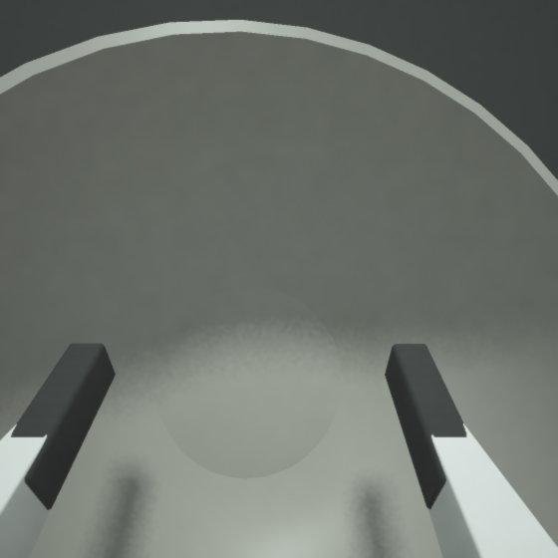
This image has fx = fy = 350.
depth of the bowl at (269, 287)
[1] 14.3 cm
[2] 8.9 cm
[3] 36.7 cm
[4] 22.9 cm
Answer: 1
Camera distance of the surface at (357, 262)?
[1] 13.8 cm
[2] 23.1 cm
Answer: 1
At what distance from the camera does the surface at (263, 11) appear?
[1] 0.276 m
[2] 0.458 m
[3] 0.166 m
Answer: 3
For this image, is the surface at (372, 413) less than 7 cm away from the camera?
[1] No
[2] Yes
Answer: 1
